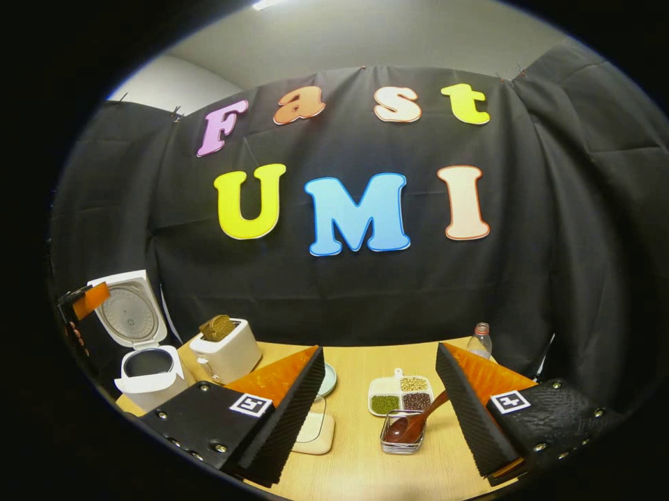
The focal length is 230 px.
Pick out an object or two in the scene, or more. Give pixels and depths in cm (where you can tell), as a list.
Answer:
- toaster (226, 351): 50.7 cm
- wooden spoon (419, 422): 25.0 cm
- desk (349, 458)

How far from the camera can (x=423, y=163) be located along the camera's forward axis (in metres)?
0.724

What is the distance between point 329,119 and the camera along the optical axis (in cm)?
76.2

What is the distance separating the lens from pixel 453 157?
0.702m

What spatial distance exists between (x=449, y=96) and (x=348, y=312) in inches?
45.49

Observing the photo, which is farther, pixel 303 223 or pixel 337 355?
pixel 303 223

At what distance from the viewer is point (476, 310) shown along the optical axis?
712 mm

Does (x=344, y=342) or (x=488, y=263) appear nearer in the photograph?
(x=488, y=263)

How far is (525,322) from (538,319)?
58 millimetres

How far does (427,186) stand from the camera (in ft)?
2.385

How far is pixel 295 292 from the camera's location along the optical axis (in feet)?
2.738

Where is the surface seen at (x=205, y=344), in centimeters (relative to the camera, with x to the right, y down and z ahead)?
(-37.6, 28.3, 50.1)

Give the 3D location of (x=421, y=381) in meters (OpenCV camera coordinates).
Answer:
(0.200, 0.379, 0.447)

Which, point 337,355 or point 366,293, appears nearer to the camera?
point 337,355

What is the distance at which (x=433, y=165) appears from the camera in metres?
0.717

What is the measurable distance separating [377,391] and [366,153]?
2.816ft

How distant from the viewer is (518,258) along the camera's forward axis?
2.055 ft

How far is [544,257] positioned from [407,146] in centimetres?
72.2
